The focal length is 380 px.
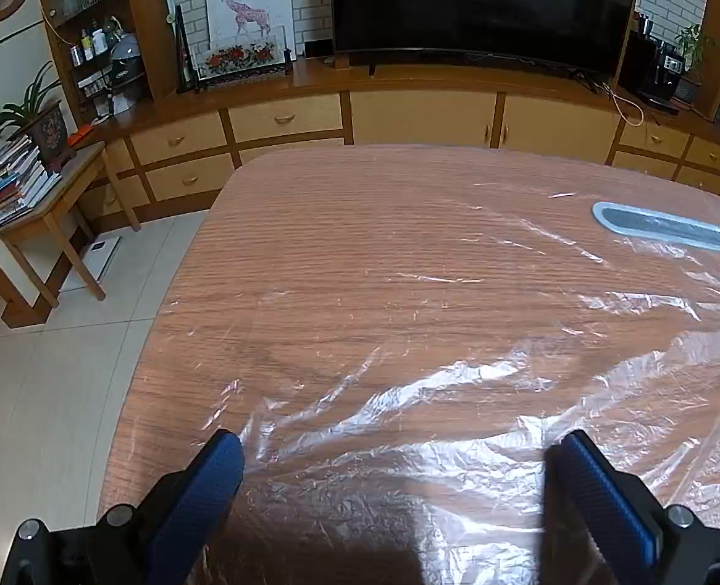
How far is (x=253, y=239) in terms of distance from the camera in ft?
0.575

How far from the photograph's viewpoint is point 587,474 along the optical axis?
77mm

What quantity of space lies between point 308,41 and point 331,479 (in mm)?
1815

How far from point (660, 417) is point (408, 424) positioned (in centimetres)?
9.4

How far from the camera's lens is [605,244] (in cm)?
16.0

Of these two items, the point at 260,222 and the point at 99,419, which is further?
the point at 99,419

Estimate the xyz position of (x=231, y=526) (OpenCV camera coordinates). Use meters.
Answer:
(-0.040, 0.067, 0.092)

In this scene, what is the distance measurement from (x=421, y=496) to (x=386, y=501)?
0.033 feet

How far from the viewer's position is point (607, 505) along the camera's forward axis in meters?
0.064

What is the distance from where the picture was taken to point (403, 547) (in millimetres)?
85

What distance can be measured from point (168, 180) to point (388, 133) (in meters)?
0.931

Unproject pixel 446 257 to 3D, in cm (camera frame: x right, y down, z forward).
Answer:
(3.6, -1.5, 15.8)

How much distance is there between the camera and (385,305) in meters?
0.142

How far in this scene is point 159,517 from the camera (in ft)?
0.207

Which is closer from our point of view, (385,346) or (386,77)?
(385,346)

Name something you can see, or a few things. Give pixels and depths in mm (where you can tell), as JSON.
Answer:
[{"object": "grey-blue flat strip", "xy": [705, 235], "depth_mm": 165}, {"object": "crinkled clear plastic sheet", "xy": [464, 424]}, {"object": "round wood-grain table", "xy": [377, 252], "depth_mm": 162}]

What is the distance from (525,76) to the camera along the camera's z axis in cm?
125.8
